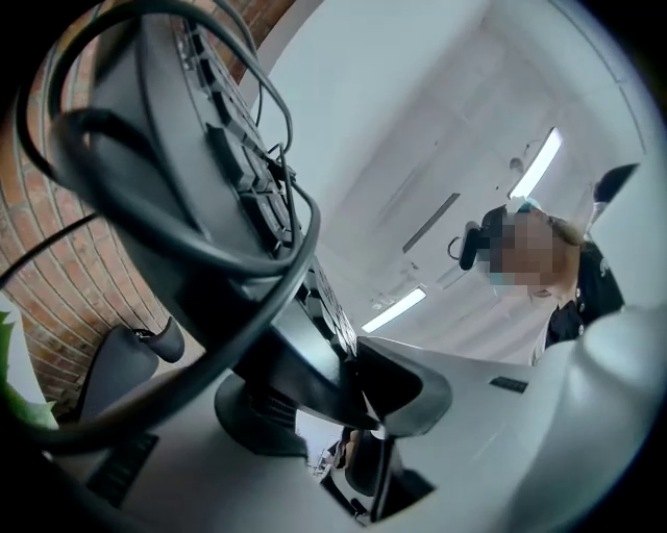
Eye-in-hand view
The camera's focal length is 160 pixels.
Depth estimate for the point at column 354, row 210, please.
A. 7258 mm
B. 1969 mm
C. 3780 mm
B. 1969 mm
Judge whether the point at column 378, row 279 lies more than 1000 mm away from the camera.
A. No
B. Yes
B. Yes
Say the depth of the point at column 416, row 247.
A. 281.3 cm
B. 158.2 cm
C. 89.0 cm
B. 158.2 cm
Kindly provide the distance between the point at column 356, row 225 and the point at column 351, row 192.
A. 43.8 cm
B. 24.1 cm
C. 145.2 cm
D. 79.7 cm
A. 43.8 cm
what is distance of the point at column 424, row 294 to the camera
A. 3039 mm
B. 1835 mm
B. 1835 mm
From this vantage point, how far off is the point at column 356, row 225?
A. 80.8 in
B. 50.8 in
A. 80.8 in
